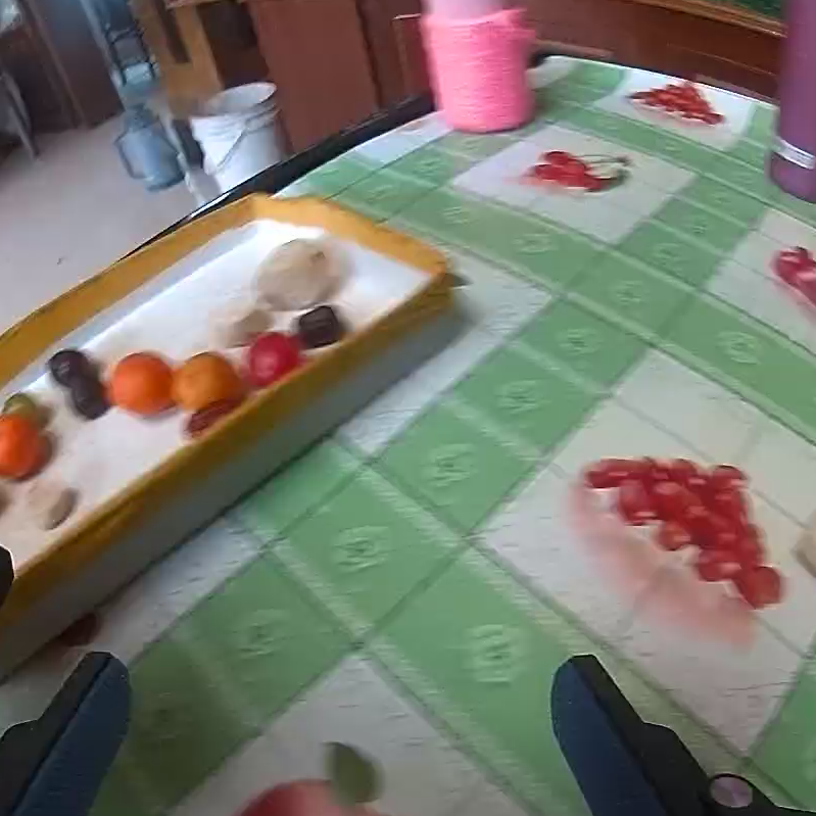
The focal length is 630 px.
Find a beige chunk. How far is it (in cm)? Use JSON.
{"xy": [301, 272], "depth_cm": 31.5}
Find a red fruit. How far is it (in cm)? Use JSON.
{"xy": [761, 585], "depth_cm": 19.7}
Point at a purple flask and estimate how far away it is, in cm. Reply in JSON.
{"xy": [812, 120], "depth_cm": 28.0}
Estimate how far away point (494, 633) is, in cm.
21.5
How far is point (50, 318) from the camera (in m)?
0.346
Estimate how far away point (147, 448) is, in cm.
30.2
